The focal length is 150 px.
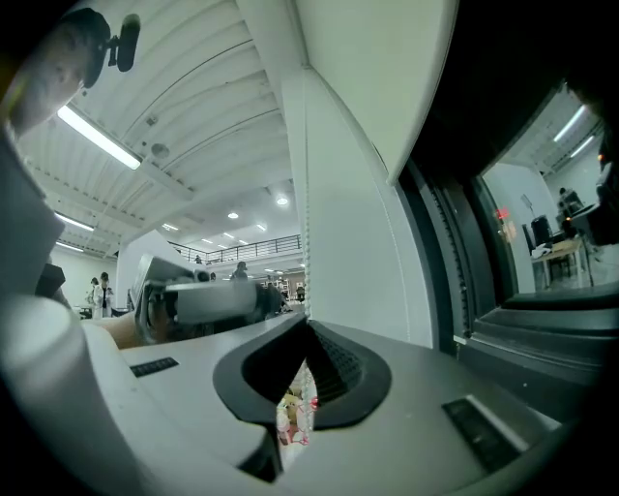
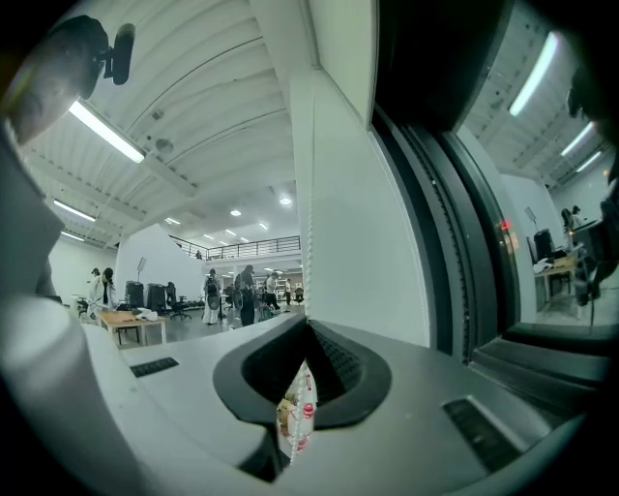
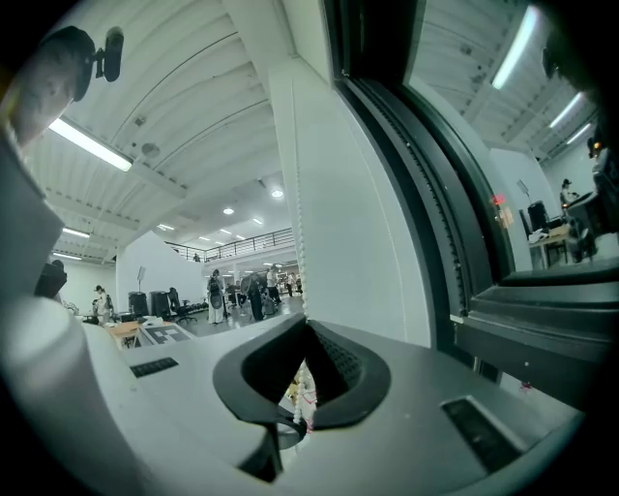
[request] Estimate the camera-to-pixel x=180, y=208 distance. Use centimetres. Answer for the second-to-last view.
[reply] 197.2 cm
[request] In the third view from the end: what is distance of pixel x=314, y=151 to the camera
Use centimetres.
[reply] 36.6 cm
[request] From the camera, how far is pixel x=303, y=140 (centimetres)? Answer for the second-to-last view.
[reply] 37.8 cm
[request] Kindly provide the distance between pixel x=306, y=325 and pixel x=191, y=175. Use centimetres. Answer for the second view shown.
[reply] 248.2 cm
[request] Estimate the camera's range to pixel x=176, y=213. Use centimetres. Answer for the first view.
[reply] 198.7 cm
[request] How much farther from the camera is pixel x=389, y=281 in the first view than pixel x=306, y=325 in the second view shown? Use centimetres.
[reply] 16.7 cm
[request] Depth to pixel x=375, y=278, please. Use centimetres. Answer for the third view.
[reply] 26.6 cm
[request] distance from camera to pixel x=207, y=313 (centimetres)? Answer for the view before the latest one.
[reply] 305.4 cm
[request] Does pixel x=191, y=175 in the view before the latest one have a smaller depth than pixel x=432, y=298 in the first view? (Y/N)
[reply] N
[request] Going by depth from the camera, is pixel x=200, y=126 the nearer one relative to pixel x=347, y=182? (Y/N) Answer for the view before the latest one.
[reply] N
